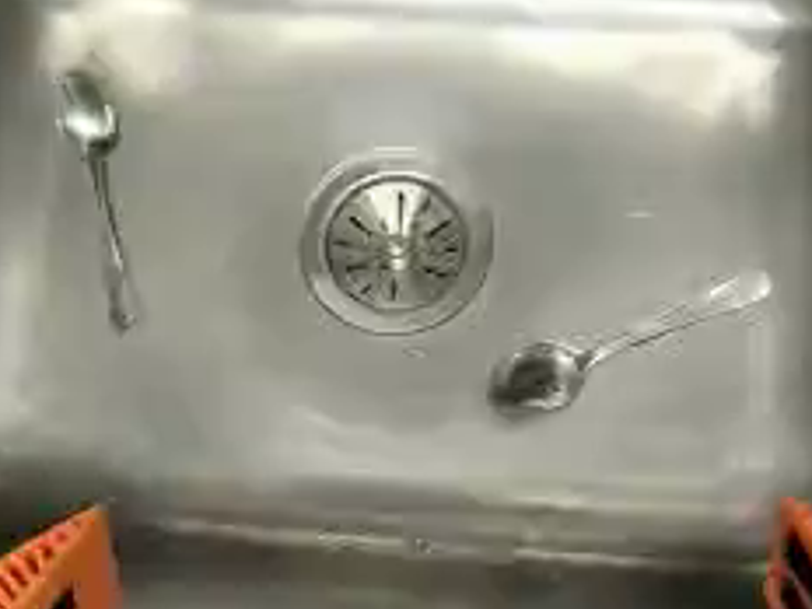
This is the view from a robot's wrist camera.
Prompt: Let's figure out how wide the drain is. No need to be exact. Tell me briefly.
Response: Looks like 11 centimetres.

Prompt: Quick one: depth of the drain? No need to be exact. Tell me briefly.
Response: That's 49 centimetres.

